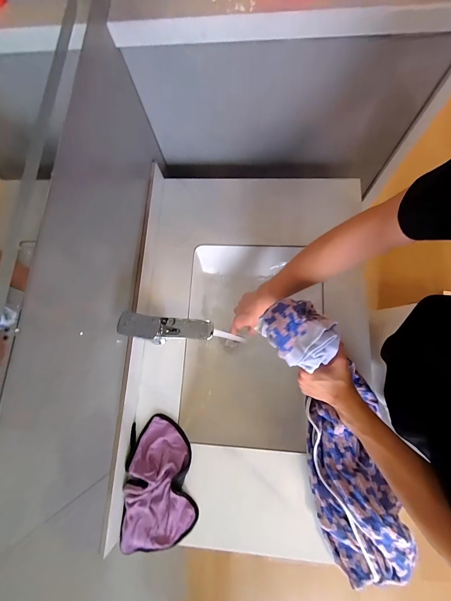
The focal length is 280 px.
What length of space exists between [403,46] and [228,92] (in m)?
0.30

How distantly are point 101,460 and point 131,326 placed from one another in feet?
0.84

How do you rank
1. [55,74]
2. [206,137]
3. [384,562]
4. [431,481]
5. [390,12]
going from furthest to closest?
[206,137], [55,74], [384,562], [390,12], [431,481]

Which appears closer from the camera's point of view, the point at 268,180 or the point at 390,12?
the point at 390,12

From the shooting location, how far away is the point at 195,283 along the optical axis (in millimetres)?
711

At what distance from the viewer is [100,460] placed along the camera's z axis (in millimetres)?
497

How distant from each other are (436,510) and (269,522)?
0.32 meters

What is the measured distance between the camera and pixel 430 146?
4.140 feet

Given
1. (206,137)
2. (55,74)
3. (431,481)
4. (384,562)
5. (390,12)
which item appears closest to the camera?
(431,481)

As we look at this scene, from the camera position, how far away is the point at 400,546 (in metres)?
0.44

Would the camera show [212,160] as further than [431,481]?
Yes

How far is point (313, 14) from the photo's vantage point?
413 millimetres

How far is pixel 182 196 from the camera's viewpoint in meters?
0.73

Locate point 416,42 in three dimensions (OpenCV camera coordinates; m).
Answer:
(0.303, -0.408, 0.440)

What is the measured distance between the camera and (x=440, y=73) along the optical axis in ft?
1.59

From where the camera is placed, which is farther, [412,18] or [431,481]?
[412,18]

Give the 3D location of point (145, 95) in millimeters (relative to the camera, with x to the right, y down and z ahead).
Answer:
(-168, -430, 582)

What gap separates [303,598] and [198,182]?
2101 millimetres

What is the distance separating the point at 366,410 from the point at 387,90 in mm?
587

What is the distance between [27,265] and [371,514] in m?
0.82

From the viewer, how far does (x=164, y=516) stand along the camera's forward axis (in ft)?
1.76

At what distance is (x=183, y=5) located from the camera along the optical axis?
1.528ft

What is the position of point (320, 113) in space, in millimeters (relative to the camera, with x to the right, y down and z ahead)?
(202, -399, 591)
